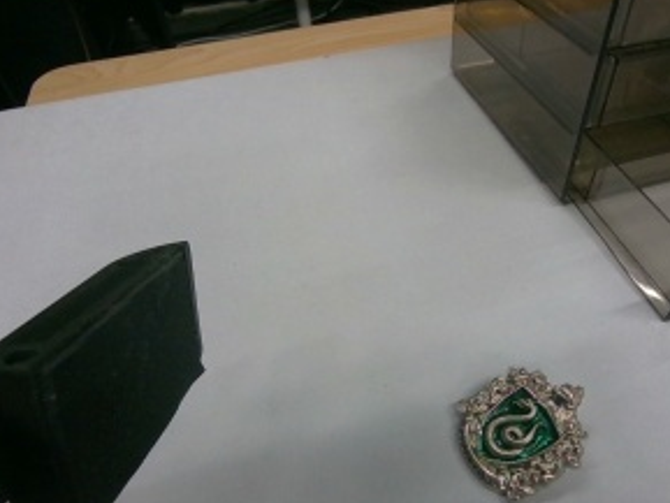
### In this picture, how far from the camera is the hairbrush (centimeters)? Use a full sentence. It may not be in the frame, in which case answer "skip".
skip

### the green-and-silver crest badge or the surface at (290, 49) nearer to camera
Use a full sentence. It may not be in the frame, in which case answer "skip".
Looking at the green-and-silver crest badge and the surface at (290, 49), what sits nearer the lens is the green-and-silver crest badge.

